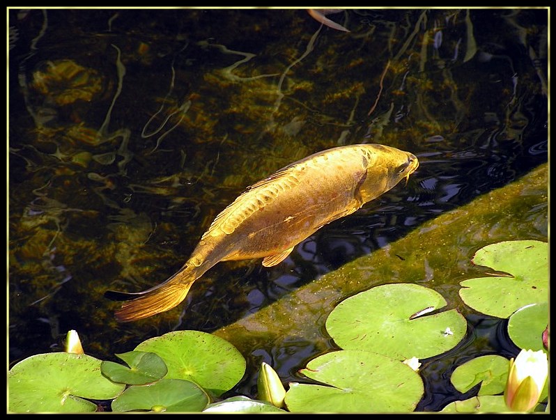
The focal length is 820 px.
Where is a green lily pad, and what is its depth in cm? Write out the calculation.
Position in the image: (395, 324)
Edge pixels: (327, 320), (466, 325)
Apparent size = sqrt((466 - 327)^2 + (325 - 320)^2) = 139 px
Physical size ≈ 18.2 cm
Depth = focal length * physical size / apparent size = 820 * 18.2 / 139 = 107.4 cm
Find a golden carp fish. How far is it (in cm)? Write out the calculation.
Position in the image: (281, 216)
Edge pixels: (116, 311), (409, 152)
Apparent size = sqrt((409 - 116)^2 + (311 - 152)^2) = 333 px
Physical size ≈ 46.7 cm
Depth = focal length * physical size / apparent size = 820 * 46.7 / 333 = 115.0 cm
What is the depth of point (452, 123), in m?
1.242
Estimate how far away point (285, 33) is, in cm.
118.8
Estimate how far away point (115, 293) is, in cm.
112.4
